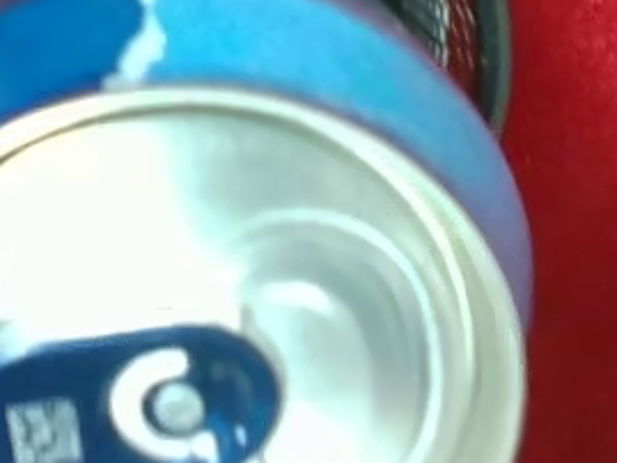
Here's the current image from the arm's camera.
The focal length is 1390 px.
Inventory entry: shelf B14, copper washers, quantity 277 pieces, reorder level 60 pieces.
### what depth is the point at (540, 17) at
about 29.0 cm

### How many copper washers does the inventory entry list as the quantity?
The entry lists 277 pieces.

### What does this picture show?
A close-up, slightly blurry view of the top of a blue drink can with a silver lid and a dark blue pull tab, with a red surface and a dark mesh object behind it.

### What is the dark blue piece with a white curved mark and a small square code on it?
It is the pull tab of a drink can.

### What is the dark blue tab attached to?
The silver lid of the can

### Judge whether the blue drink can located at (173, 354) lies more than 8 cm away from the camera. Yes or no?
yes

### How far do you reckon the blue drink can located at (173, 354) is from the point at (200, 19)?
about 2.6 cm

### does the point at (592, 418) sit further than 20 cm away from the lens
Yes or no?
yes

